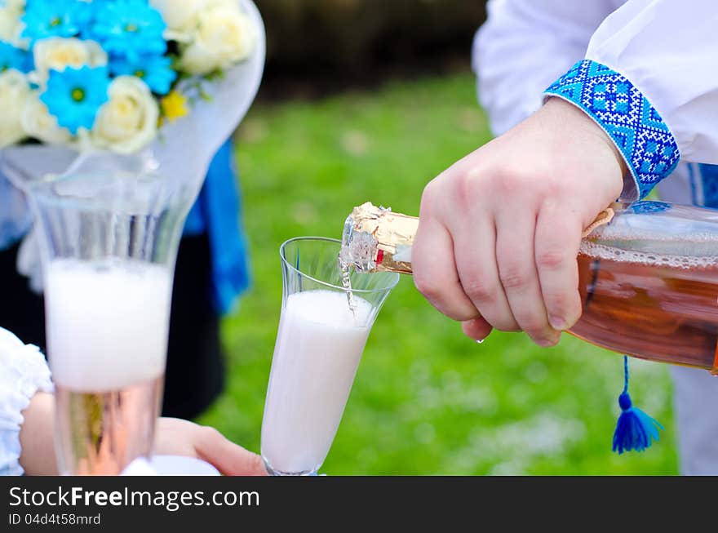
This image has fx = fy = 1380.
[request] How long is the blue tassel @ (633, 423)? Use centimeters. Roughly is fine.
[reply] 5 cm
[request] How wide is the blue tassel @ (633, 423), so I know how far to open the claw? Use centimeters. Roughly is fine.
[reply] 2 cm
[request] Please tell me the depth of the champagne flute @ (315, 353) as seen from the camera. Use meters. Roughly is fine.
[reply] 0.65 m
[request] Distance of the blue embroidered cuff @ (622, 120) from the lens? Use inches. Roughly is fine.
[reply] 26 in
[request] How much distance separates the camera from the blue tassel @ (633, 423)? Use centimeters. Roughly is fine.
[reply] 74 cm
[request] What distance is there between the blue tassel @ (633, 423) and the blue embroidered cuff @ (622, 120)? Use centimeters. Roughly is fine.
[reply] 18 cm
